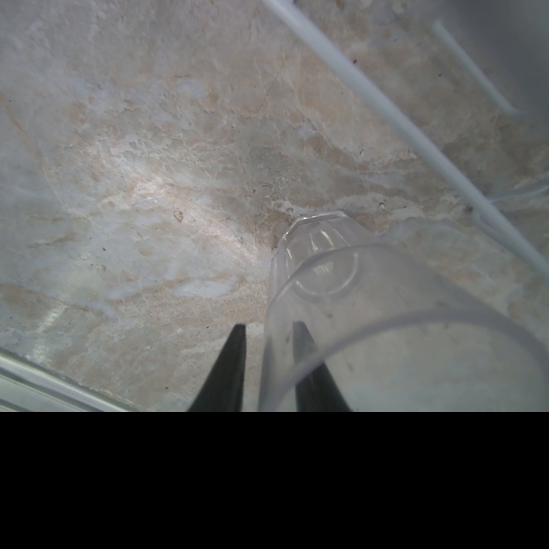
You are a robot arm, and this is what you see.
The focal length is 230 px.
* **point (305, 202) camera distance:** 0.136 m
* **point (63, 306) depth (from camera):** 0.148 m
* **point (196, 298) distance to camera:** 0.151 m
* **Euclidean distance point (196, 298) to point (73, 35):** 0.146 m
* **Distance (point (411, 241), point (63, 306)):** 0.229 m
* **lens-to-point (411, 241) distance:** 0.148 m
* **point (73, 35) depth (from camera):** 0.105 m
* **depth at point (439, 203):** 0.141 m
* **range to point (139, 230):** 0.135 m
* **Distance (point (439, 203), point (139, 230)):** 0.180 m
